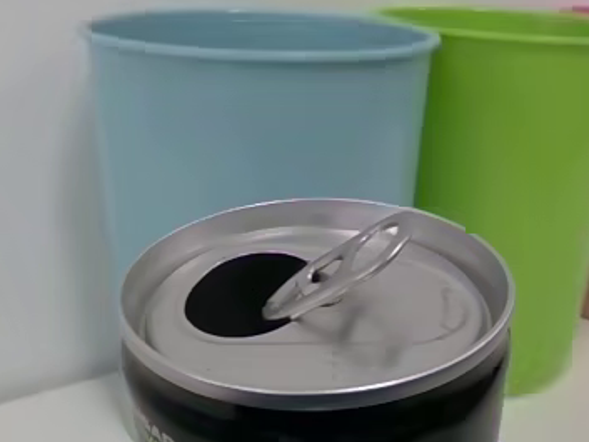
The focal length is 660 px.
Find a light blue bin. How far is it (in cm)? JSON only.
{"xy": [177, 117], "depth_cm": 25.4}
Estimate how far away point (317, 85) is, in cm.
24.9
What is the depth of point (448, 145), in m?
0.356
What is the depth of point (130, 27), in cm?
33.9
